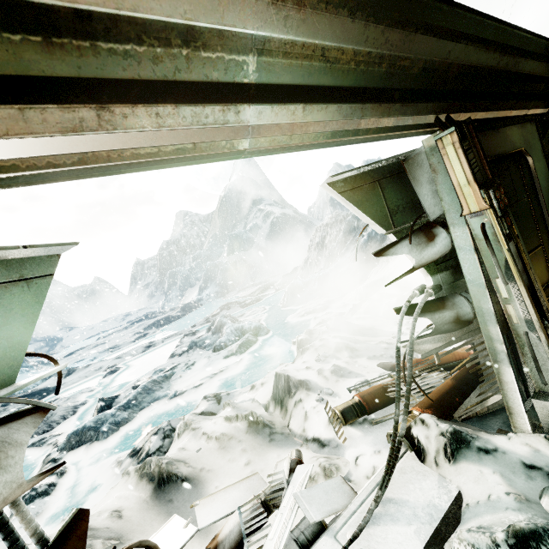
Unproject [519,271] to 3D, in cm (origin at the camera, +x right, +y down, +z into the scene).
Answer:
(181, -2, 202)

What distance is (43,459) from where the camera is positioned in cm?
838

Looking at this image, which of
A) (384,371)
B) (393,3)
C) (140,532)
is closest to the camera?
(393,3)

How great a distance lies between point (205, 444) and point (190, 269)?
57261 mm

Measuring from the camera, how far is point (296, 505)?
2439 mm

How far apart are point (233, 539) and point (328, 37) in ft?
12.2

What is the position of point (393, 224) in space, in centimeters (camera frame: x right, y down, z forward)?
(117, -49, 269)

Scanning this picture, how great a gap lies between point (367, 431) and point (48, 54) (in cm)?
408

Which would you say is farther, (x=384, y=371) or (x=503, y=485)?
(x=384, y=371)

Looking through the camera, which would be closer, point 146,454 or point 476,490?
point 476,490

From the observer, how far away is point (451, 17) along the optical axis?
149 centimetres

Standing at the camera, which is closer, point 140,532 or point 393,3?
point 393,3

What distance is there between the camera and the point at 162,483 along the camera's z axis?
3.81m

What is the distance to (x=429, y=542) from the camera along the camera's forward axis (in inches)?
74.5

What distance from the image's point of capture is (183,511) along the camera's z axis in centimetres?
340

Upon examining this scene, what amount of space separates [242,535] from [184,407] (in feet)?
22.8

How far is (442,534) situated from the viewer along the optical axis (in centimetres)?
191

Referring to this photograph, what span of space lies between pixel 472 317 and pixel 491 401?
0.91 meters

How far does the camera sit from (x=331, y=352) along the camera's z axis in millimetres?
5473

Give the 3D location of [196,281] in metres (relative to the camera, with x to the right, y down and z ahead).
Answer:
(-16.23, 1.51, 56.75)

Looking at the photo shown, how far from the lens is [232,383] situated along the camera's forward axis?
9.21 metres

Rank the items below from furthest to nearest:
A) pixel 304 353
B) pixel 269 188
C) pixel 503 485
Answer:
1. pixel 269 188
2. pixel 304 353
3. pixel 503 485

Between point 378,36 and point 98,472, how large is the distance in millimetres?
9195
